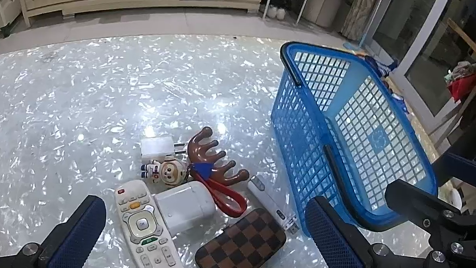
> Determine whether the white box is narrower than 4.9 inches.
[A] Yes [B] No
A
> Length of the straight line joining the remote at pixel (149, 235) and the white box at pixel (183, 209)?
[A] 2.0 inches [B] 1.0 inches
A
